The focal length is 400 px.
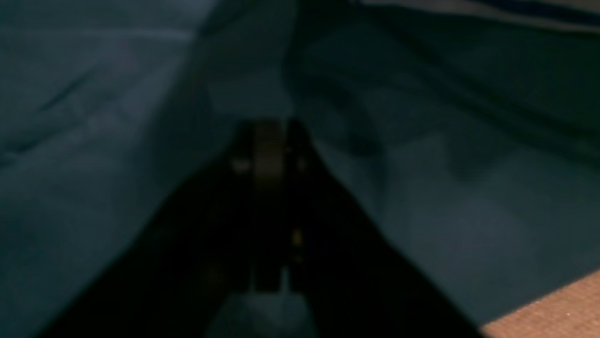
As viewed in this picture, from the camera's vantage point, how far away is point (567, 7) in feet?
0.548

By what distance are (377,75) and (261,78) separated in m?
0.052

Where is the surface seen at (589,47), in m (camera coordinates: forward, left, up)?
(0.176, -0.119, 0.050)

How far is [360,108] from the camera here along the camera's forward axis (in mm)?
182

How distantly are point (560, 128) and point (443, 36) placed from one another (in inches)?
2.44

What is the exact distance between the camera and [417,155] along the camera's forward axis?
7.11 inches

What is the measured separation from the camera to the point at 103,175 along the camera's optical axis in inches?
7.48

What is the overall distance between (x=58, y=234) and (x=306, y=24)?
0.158 metres

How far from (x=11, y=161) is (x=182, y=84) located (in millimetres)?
99

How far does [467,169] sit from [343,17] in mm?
86

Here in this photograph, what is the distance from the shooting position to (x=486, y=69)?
0.179m

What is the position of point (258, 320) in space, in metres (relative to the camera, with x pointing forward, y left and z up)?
(0.183, 0.020, -0.070)

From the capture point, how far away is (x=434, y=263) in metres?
0.180

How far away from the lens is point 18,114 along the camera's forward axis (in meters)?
0.193

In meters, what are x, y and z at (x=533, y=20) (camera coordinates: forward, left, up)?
(0.171, -0.094, 0.060)

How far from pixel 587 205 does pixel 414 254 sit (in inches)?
2.89

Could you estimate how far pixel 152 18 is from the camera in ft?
0.619

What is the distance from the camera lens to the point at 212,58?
0.187 m
